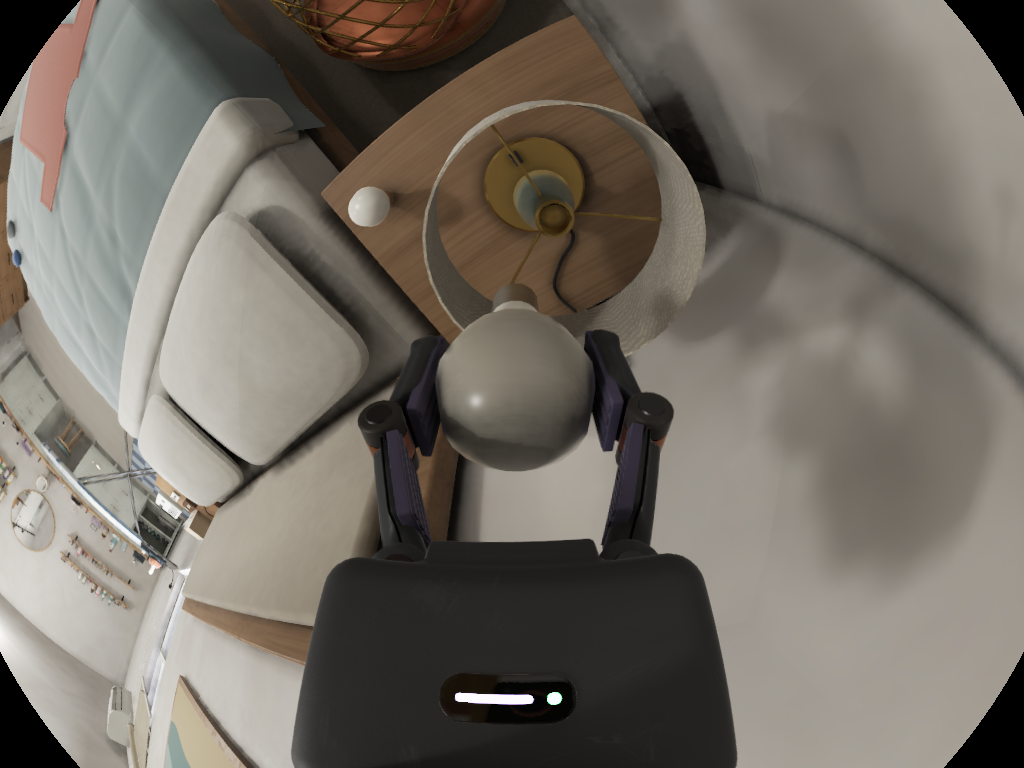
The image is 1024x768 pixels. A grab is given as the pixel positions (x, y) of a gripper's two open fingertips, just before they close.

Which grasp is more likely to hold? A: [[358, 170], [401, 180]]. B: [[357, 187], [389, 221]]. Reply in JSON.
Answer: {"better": "B", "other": "misses"}

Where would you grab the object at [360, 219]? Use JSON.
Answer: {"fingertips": [[362, 181], [383, 229]]}

